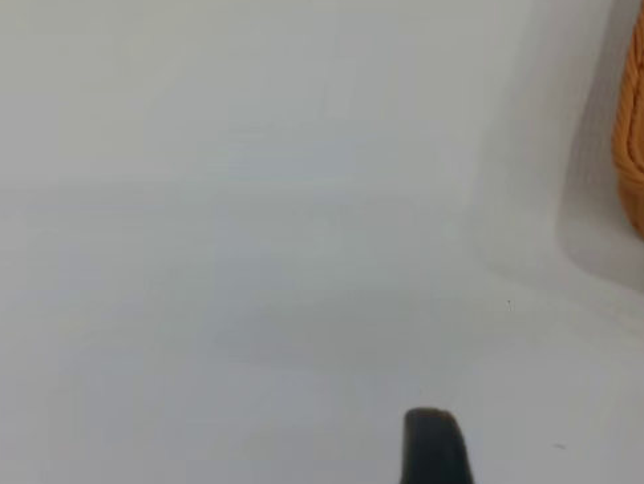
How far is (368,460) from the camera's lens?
0.493m

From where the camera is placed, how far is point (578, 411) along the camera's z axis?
1.675ft

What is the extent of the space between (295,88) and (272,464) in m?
0.318

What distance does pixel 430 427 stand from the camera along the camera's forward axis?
0.119m

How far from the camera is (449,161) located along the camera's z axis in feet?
2.060

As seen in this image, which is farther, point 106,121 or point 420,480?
point 106,121

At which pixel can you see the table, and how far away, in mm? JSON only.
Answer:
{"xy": [221, 216], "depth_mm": 601}

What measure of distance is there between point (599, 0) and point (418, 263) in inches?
12.47

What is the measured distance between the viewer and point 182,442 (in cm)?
50.0

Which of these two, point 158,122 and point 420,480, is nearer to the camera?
point 420,480

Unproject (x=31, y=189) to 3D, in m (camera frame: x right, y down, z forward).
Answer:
(-0.218, -0.039, 0.617)

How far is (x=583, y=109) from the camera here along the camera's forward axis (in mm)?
654

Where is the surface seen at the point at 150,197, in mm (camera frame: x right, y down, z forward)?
(-128, -33, 611)

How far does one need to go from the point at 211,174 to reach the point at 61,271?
0.433 feet

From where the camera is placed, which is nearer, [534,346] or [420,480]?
[420,480]

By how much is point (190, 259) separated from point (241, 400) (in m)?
0.116

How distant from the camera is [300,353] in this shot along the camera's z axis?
536mm

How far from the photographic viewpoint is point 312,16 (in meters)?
0.720
